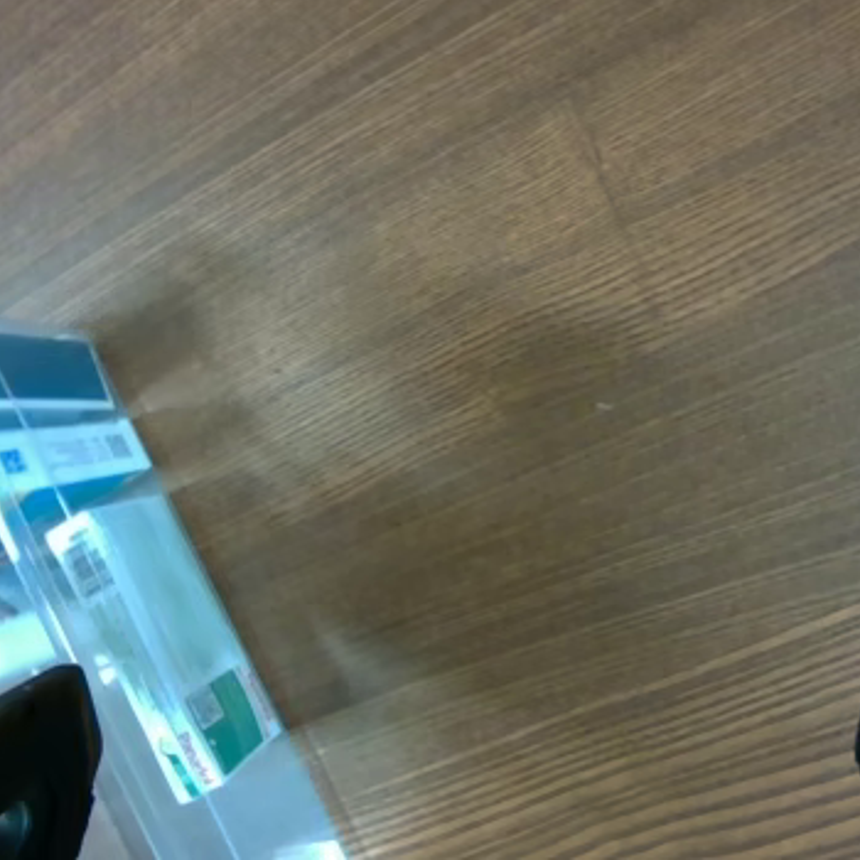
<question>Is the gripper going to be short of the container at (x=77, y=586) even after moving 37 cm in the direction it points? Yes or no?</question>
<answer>No.</answer>
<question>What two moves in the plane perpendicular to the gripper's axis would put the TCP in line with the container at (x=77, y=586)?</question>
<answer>Left by 16.2 cm; down by 11.4 cm.</answer>
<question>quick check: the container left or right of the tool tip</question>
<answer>Left.</answer>
